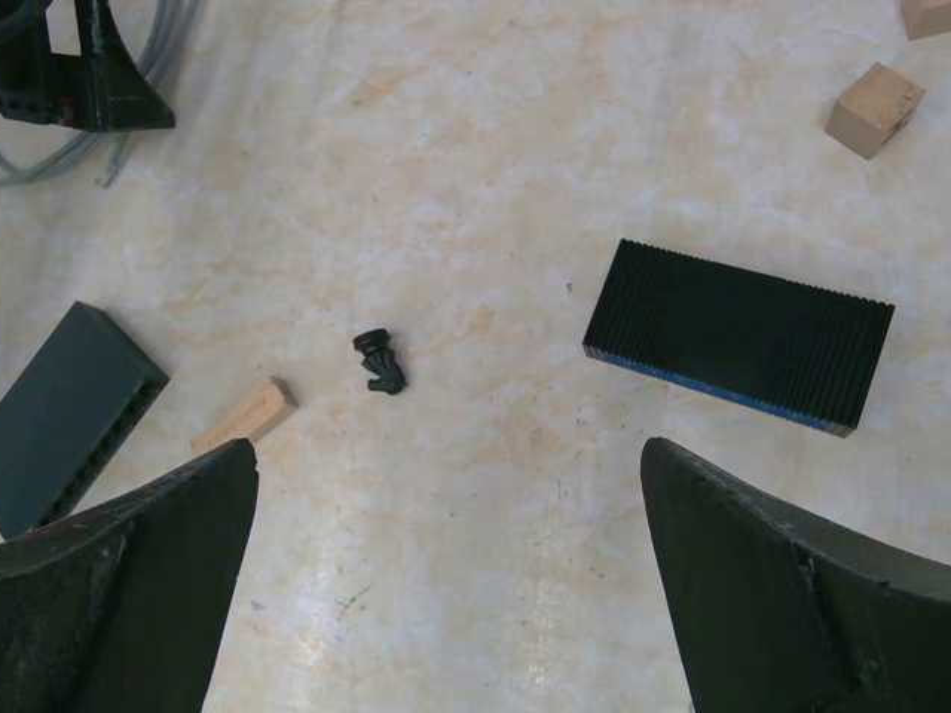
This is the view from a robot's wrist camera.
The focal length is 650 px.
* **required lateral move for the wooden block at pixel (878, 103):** right
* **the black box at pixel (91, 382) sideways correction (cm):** 27 to the left
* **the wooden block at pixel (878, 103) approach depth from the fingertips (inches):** 9
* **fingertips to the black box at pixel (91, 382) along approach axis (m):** 0.21
